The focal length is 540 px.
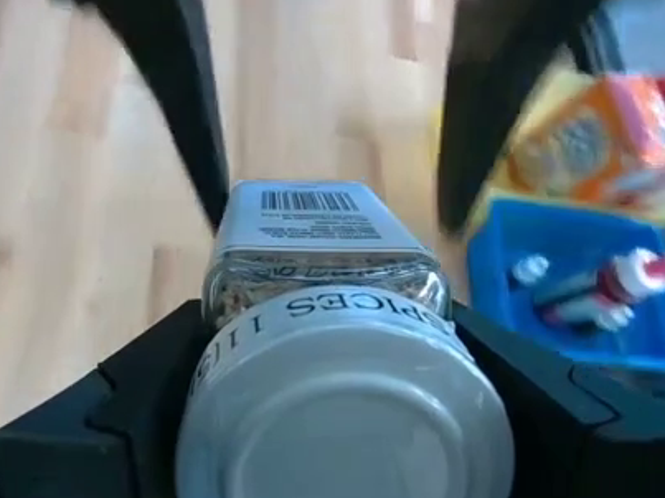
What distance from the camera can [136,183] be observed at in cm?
37.3

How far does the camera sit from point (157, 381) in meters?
0.070

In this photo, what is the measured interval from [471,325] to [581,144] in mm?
367

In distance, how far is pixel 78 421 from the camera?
59mm

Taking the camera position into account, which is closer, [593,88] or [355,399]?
[355,399]

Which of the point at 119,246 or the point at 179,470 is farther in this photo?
the point at 119,246

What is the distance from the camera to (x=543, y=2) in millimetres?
122

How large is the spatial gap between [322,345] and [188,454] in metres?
0.021

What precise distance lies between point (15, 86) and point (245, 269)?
1.224 ft

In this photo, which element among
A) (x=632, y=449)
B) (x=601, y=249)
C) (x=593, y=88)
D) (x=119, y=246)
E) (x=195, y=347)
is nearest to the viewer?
(x=632, y=449)

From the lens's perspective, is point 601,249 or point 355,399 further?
point 601,249

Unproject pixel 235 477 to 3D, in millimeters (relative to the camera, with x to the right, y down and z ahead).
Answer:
(-12, 28, 65)

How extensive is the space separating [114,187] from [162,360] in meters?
0.324

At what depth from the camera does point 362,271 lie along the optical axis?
8.9cm

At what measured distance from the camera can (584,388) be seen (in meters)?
0.072

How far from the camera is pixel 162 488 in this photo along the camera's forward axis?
0.071 meters

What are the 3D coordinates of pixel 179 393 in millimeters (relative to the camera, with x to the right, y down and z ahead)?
(-22, 21, 76)

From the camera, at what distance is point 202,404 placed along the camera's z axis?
64 mm

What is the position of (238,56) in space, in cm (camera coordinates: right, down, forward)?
(-7.9, -16.1, 44.2)

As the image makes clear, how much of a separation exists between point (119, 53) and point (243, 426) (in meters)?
0.414

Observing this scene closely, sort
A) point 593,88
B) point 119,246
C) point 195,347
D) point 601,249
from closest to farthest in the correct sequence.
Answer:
point 195,347 < point 119,246 < point 593,88 < point 601,249

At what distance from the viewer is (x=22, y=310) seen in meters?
0.319

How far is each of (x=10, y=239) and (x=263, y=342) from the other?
334 millimetres
